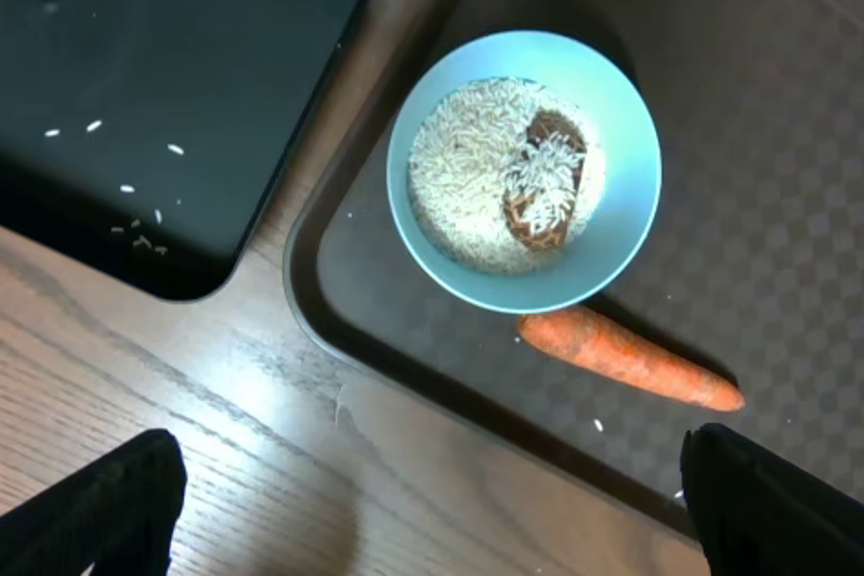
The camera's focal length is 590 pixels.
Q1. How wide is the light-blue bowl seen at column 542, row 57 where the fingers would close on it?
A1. Approximately 12.0 centimetres.

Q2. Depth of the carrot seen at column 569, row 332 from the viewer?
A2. Approximately 28.0 centimetres.

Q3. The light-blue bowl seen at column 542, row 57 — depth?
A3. Approximately 26.7 centimetres.

